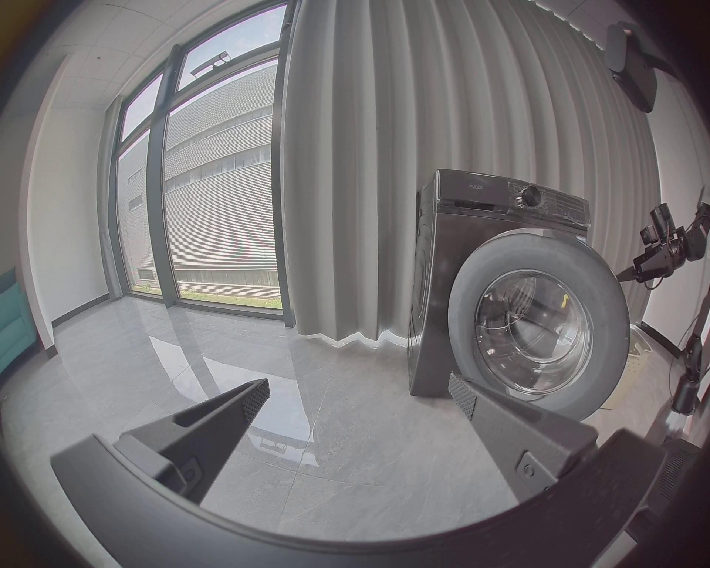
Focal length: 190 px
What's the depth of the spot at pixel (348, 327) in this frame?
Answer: approx. 111.0 cm
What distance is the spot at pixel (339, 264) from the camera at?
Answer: approx. 96.5 cm
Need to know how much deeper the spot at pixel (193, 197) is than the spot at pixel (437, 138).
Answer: approx. 46.8 cm
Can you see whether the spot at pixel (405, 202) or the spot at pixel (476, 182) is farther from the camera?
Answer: the spot at pixel (405, 202)
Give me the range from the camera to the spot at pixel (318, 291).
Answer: approx. 107.3 cm
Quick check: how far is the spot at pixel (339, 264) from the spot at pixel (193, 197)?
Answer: approx. 141.7 cm
